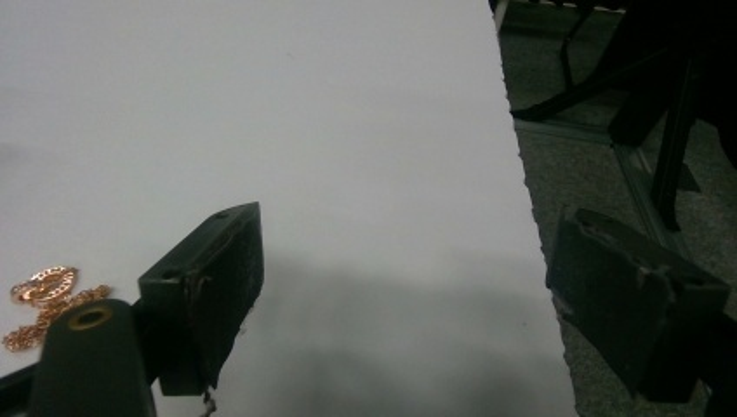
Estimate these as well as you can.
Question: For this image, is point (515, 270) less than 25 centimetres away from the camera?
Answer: yes

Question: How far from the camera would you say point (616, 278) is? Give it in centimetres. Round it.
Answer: 7 centimetres

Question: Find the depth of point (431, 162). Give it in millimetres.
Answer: 175 millimetres

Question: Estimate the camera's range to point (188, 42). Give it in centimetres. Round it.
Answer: 23 centimetres

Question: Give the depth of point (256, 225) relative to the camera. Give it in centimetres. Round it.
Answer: 10 centimetres

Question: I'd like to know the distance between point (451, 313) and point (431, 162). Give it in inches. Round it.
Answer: 3 inches

